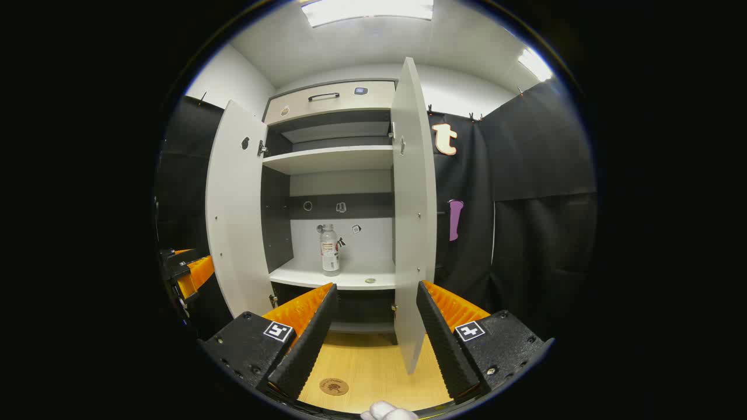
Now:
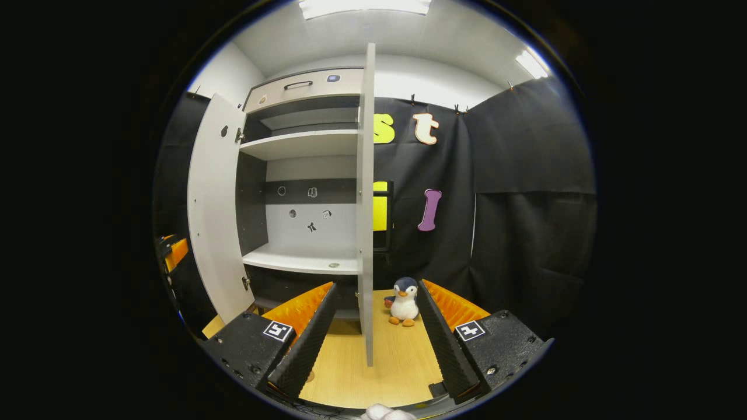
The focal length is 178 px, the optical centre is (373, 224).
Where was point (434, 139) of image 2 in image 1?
[454, 149]
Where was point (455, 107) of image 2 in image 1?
[470, 116]
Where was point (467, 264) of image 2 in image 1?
[488, 271]
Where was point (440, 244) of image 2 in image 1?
[462, 253]
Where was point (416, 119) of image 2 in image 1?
[436, 130]
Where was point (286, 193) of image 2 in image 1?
[313, 208]
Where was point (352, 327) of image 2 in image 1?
[385, 339]
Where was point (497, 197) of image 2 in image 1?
[514, 204]
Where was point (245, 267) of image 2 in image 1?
[272, 285]
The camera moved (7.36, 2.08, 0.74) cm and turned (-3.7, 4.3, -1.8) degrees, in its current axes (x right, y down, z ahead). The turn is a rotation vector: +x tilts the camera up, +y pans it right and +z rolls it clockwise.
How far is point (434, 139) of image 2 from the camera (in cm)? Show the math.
Match in image 1: (454, 149)
Lens distortion: too large to triangulate
Depth by eye ≈ 97.9 cm
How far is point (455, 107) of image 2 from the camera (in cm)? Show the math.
Match in image 1: (470, 116)
Lens distortion: too large to triangulate
Depth by eye ≈ 93.3 cm
